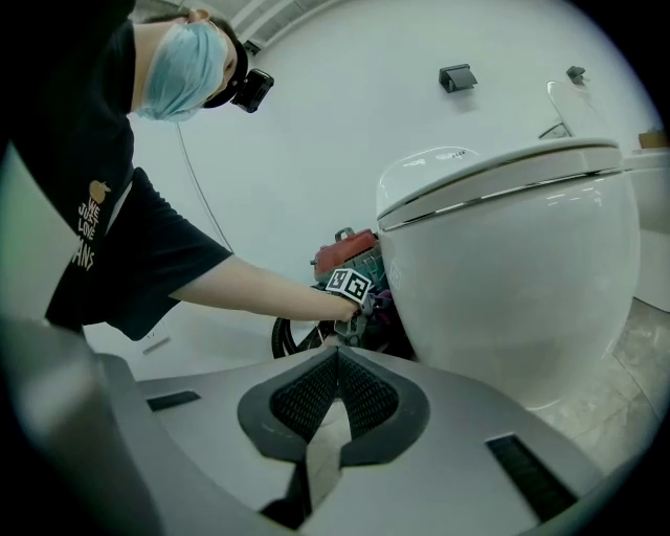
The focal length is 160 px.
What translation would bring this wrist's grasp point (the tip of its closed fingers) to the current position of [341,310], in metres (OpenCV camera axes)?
(0.017, 0.048, 0.255)

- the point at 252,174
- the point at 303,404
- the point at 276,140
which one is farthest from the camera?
the point at 276,140

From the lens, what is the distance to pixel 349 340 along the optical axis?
37.9 cm

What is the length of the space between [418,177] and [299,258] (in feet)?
2.189

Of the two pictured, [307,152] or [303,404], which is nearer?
[303,404]

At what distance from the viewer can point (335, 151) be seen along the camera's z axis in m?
0.820

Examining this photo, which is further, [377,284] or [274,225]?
[274,225]

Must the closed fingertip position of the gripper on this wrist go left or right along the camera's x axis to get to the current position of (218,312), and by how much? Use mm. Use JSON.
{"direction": "left", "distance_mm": 391}

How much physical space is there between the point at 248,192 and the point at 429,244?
0.784 meters

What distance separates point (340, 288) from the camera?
35.9cm

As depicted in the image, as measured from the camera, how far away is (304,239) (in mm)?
913

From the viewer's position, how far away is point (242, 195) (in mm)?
608

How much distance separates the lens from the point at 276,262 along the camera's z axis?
0.717m

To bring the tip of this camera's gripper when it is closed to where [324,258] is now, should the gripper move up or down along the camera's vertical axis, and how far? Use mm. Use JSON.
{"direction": "up", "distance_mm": 89}

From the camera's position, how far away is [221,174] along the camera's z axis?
525mm

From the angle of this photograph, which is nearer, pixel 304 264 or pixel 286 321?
pixel 286 321

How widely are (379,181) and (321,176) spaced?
22.13 inches

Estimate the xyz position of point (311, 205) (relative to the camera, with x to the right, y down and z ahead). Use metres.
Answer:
(-0.172, -0.408, 1.000)

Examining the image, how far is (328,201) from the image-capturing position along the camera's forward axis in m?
0.950

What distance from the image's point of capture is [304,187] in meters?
0.976

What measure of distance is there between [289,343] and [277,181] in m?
0.828

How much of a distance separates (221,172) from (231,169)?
6.2 cm

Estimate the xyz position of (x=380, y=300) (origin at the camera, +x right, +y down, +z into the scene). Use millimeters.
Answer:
(120, 94, 428)

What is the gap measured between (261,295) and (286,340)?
0.899ft

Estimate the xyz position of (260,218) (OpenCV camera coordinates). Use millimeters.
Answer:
(-359, -227, 674)

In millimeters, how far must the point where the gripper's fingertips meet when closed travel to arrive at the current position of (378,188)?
497

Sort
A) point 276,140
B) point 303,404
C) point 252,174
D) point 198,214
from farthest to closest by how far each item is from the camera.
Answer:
point 276,140
point 252,174
point 198,214
point 303,404
